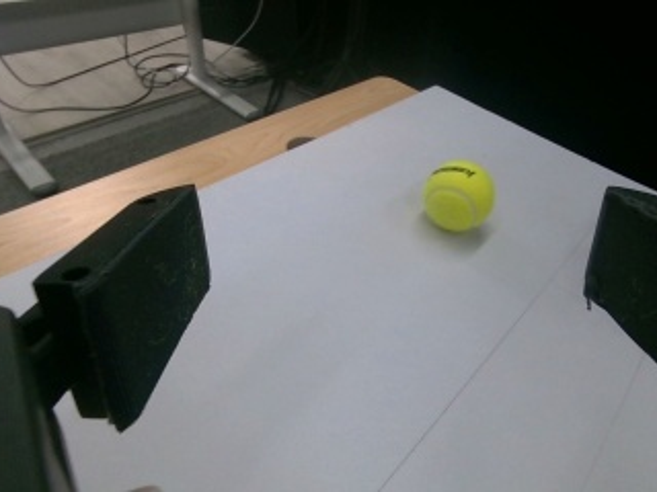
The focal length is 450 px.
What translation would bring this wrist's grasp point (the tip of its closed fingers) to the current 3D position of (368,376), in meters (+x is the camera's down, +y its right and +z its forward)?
(0.095, 0.014, 0.201)

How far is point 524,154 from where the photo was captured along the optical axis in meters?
0.546

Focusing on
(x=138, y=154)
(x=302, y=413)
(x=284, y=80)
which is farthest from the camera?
(x=284, y=80)

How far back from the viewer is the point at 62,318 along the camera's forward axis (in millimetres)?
67

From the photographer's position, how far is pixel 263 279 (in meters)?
0.364

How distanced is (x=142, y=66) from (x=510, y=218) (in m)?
2.154

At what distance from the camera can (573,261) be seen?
0.410 metres

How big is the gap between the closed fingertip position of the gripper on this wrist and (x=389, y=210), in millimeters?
341

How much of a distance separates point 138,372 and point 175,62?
7.904ft

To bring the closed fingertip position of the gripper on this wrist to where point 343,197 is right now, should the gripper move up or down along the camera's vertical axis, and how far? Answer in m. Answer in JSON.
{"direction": "up", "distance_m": 0.044}

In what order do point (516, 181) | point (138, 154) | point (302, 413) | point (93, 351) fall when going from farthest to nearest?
1. point (138, 154)
2. point (516, 181)
3. point (302, 413)
4. point (93, 351)

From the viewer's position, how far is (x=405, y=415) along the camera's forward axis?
0.948 ft

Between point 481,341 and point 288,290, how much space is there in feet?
0.513

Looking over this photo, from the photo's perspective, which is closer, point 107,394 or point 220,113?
point 107,394

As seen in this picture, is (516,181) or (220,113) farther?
(220,113)

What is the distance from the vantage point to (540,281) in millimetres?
387

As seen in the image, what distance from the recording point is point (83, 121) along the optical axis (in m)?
1.764

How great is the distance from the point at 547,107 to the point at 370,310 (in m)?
1.059

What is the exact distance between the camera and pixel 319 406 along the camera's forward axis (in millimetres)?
289

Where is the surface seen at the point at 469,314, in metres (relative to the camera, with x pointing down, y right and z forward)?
(0.056, 0.115, 0.354)

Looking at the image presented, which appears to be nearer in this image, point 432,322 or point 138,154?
point 432,322

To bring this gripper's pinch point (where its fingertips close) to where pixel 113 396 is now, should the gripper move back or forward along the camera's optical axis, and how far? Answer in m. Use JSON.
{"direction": "back", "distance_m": 0.034}

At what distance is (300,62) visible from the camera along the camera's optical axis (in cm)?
189.9

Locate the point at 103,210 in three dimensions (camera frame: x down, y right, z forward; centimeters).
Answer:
(-3.4, -21.1, 44.0)

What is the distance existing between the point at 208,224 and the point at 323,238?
0.102m

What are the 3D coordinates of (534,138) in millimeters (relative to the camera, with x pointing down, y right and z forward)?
(-147, 280, 581)

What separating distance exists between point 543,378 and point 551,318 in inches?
2.43
